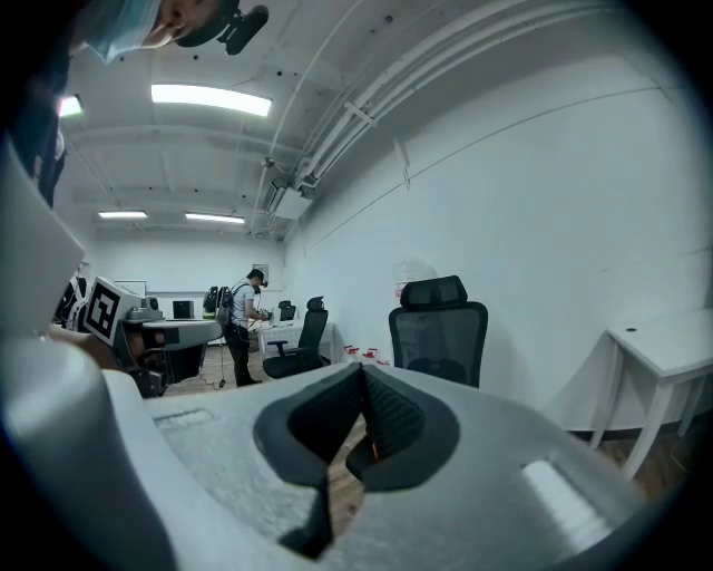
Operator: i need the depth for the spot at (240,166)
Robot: 236 cm
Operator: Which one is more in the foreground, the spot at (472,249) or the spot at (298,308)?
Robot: The spot at (472,249)
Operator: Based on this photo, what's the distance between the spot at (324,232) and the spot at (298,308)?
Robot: 197 cm
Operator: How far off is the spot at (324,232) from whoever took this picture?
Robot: 286 cm
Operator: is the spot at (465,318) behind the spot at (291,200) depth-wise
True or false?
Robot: False
